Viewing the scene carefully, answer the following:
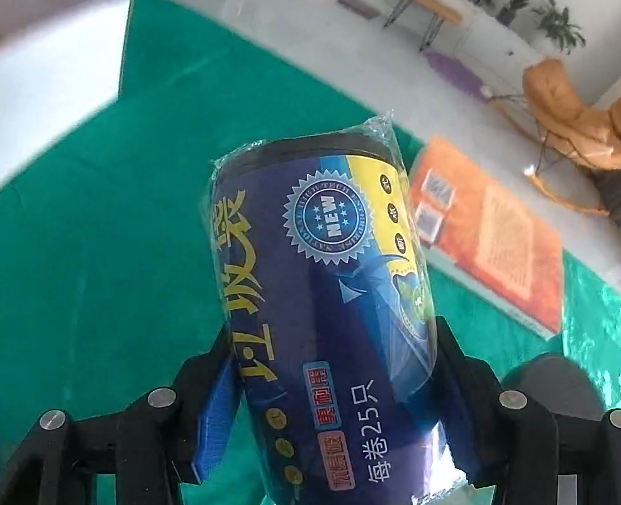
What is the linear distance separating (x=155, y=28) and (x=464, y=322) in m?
0.430

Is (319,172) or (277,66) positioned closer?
(319,172)

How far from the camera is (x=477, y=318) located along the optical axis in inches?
11.78

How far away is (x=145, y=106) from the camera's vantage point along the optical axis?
11.40 inches

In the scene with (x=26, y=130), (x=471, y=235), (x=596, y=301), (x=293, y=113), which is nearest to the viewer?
(x=26, y=130)

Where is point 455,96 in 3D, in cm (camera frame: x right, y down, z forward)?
(78.9, -84.7, 190.1)

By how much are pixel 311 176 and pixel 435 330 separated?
0.055 metres

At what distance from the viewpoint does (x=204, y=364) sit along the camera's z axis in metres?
0.095

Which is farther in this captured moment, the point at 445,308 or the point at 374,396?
the point at 445,308

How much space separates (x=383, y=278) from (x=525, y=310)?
27.3cm

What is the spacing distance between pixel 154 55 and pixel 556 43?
268.7 centimetres

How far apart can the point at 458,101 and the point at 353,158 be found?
83.14 inches

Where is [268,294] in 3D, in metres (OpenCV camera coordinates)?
(-0.010, 0.011, 0.097)

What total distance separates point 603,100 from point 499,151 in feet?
3.747

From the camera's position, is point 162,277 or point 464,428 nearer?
point 464,428

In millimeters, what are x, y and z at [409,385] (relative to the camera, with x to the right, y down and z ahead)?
(25, 35, 94)

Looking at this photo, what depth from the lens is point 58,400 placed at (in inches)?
6.30

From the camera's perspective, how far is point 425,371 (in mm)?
97

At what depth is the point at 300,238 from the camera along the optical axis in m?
0.095

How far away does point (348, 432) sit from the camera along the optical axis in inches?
3.56

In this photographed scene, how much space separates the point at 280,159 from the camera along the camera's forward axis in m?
0.099

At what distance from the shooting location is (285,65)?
39.8 centimetres

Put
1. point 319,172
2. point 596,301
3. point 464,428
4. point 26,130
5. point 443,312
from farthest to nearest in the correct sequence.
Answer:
point 596,301 → point 443,312 → point 26,130 → point 319,172 → point 464,428
